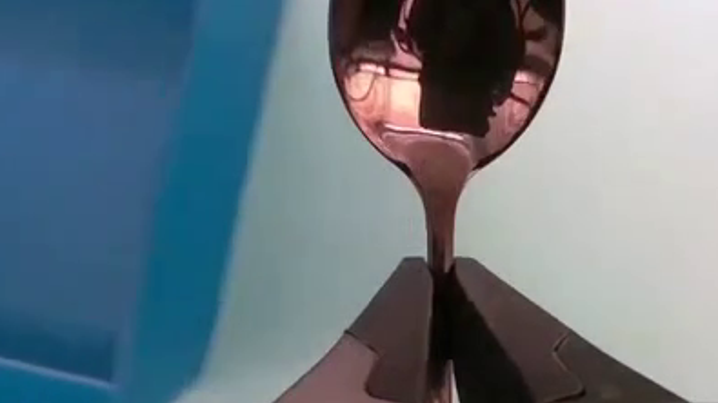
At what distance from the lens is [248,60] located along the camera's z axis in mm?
186

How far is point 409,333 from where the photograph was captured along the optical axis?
7.5cm

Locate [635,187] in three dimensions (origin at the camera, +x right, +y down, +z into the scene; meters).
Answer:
(0.088, -0.004, 0.183)

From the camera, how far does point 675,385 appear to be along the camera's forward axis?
0.571 ft

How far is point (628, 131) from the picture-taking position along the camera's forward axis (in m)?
0.185

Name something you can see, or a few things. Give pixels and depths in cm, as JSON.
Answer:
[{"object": "dark metal spoon", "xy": [449, 39], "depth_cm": 9.8}]

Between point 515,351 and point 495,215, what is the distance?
125 mm

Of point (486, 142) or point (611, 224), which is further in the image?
point (611, 224)

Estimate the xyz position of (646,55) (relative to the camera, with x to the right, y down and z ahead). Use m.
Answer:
(0.094, -0.048, 0.186)

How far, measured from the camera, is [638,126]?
0.605 ft

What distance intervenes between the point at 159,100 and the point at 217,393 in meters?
0.105

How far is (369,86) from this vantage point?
100 mm

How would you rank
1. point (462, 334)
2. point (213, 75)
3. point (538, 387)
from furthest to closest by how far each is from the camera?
point (213, 75), point (462, 334), point (538, 387)

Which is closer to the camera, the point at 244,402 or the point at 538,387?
the point at 538,387

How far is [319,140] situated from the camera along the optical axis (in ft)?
0.670

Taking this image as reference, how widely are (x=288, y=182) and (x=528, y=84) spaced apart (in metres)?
0.120

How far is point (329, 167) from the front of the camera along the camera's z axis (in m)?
0.203

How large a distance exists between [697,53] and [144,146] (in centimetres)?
19.1
